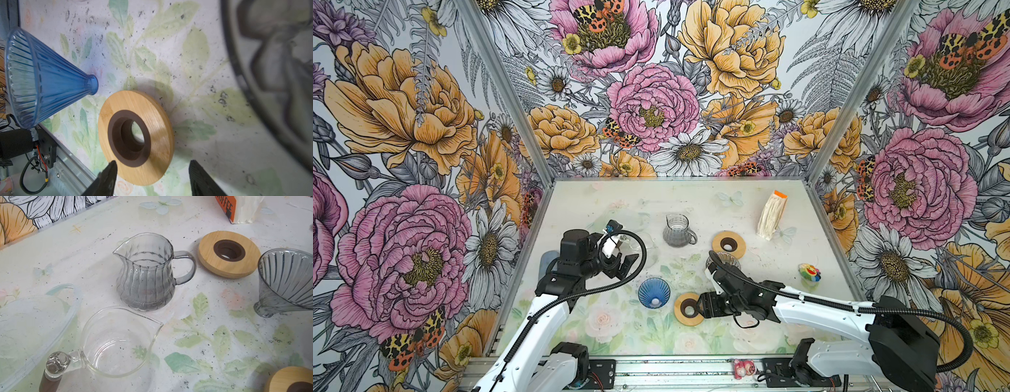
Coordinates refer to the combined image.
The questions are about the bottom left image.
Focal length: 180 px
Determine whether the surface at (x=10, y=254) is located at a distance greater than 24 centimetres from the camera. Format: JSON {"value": true}
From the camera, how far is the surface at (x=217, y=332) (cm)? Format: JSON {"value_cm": 33.0}
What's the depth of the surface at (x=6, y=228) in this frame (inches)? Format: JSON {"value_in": 16.2}
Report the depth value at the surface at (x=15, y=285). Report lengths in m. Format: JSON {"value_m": 0.336}
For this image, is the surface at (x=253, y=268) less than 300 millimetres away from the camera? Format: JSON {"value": false}
